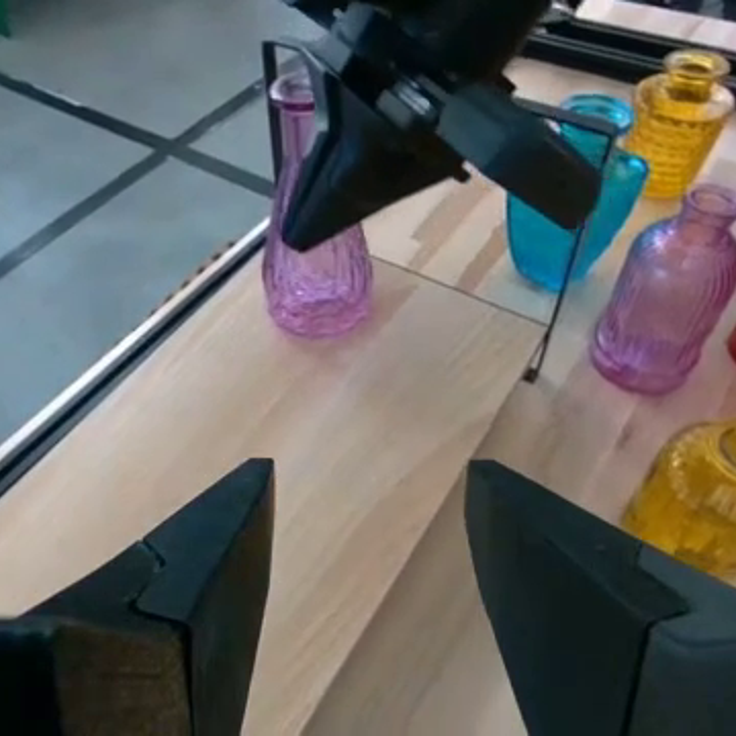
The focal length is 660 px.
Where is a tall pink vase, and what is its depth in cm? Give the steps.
Position in the image: (679, 274)
Endpoints: (627, 389), (719, 186)
Apparent size = sqrt((719 - 627)^2 + (389 - 186)^2) = 223 px
Actual size: about 13.1 cm
Depth = focal length * actual size / apparent size = 660 * 13.1 / 223 = 38.8 cm
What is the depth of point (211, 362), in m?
0.401
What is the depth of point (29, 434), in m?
0.409
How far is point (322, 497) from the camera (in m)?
0.339
